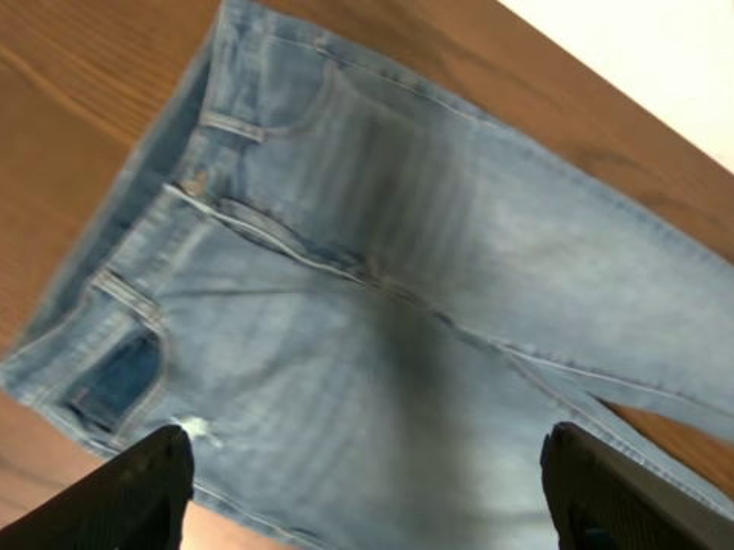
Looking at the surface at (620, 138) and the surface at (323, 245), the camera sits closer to the surface at (323, 245).
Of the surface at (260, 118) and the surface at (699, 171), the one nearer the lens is the surface at (260, 118).
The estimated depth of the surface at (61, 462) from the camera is 35.6cm.
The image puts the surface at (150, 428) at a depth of 37.3cm.
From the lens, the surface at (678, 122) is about 54.2cm away.
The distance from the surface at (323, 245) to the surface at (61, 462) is 25.5cm.
